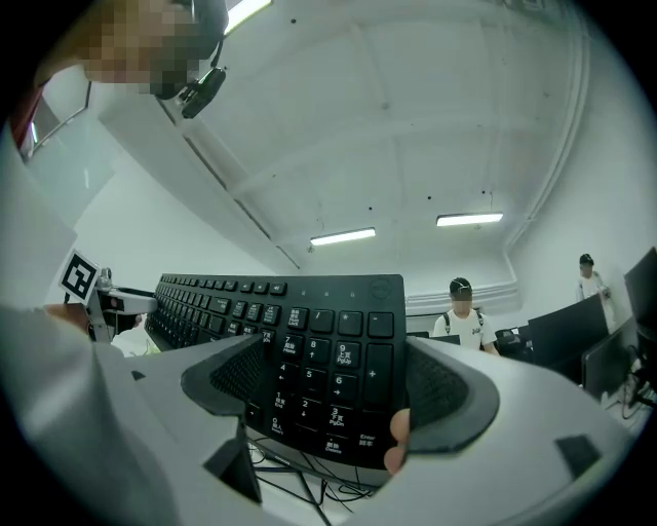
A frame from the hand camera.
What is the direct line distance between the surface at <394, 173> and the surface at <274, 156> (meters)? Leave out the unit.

1.930

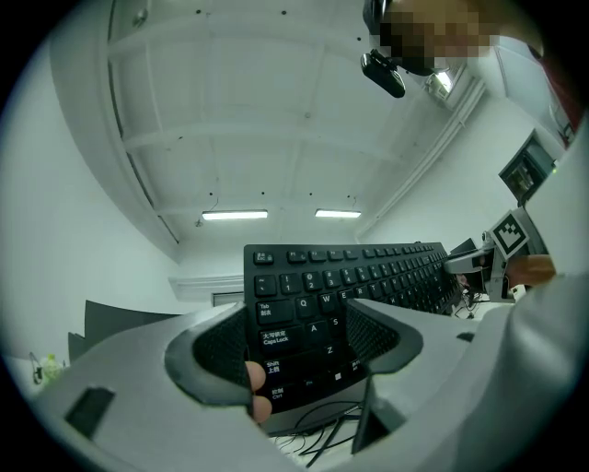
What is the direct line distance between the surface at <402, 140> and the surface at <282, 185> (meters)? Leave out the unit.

2.806

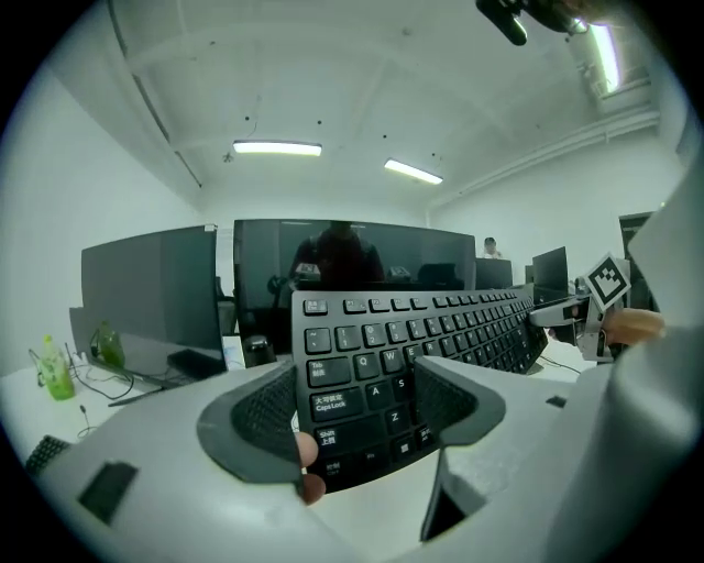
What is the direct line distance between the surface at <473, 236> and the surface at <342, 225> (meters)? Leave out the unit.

0.407

